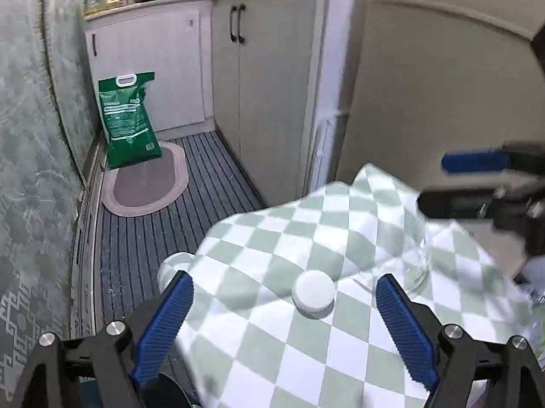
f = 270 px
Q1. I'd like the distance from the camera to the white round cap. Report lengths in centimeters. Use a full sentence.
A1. The picture puts the white round cap at a depth of 18.1 centimeters.

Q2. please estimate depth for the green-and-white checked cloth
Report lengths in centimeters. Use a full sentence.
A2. From where the picture was taken, the green-and-white checked cloth is about 15.7 centimeters away.

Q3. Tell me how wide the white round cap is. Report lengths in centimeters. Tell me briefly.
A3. Edge to edge, the white round cap spans 3.2 centimeters.

